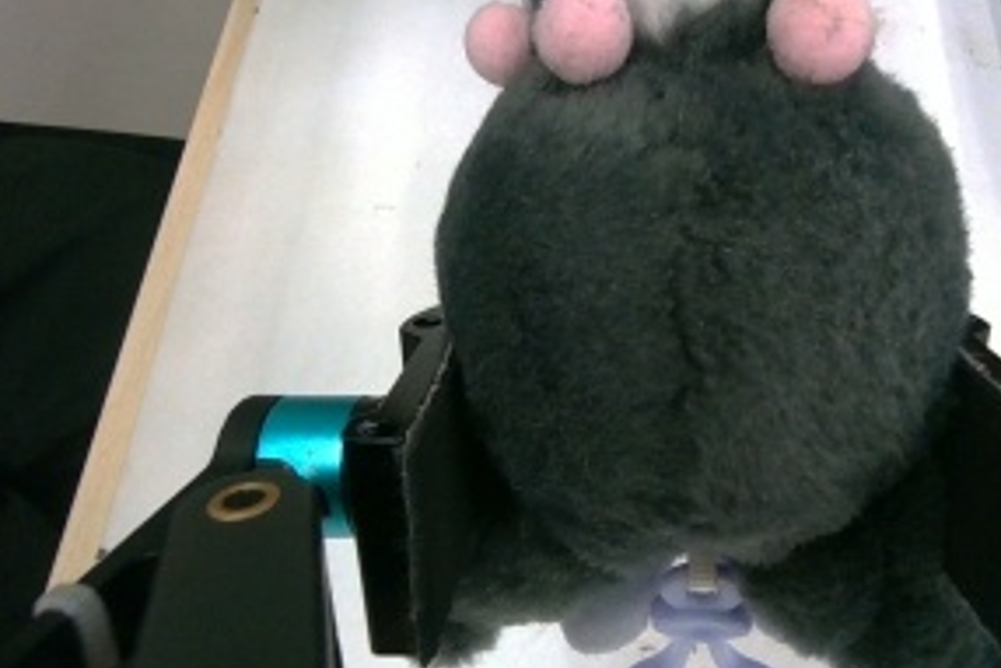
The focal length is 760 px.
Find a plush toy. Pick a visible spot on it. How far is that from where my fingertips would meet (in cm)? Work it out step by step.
Where the fingertips would meet: pixel (666, 368), depth ≈ 11.2 cm
Plush toy: pixel (701, 236), depth ≈ 7.3 cm
Ahead = object depth - fingertip depth = 7.3 - 11.2 = -3.9 cm
Right of the fingertips ≈ 0.0 cm
Down from the fingertips ≈ -1.5 cm
Straight-line distance = sqrt(ahead^2 + right^2 + down^2) = sqrt((-3.9)^2 + 0.0^2 + (-1.5)^2) = 4.2 cm
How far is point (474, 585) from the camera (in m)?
0.088
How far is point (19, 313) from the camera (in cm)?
38.2
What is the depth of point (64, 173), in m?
0.421
